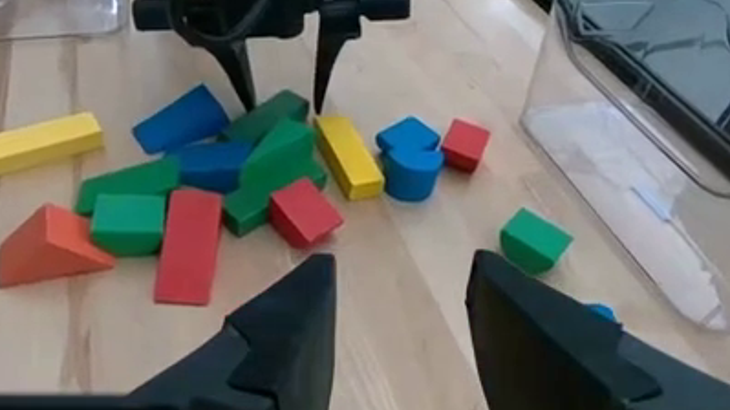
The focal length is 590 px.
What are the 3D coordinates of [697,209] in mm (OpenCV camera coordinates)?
(194, 2, 349)

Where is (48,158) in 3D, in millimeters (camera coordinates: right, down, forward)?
(-202, -30, 374)

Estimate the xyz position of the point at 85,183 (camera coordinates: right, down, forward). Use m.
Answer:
(-0.172, -0.013, 0.362)

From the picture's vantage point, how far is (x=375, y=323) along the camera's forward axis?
13.28 inches

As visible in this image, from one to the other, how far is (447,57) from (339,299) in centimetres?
30.2

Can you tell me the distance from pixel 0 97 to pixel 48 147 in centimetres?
8.3

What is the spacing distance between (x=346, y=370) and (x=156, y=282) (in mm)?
113

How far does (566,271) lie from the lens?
39.0 centimetres

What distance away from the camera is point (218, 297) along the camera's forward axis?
331mm

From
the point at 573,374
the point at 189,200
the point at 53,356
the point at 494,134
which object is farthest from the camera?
the point at 494,134

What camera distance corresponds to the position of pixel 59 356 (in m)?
0.292

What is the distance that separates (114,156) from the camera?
39.2 cm

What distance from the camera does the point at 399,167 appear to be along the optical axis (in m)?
0.397

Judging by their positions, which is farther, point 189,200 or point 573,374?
point 189,200

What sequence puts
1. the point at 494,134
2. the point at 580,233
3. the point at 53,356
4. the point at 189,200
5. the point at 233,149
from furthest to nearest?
the point at 494,134
the point at 580,233
the point at 233,149
the point at 189,200
the point at 53,356

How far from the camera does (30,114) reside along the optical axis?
40.6cm

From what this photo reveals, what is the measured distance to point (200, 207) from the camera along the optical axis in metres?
0.343

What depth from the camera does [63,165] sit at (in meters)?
0.379

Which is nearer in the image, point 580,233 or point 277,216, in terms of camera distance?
point 277,216

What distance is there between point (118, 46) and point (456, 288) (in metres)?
0.337

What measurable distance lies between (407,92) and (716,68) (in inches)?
10.20

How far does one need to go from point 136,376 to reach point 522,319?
257 mm
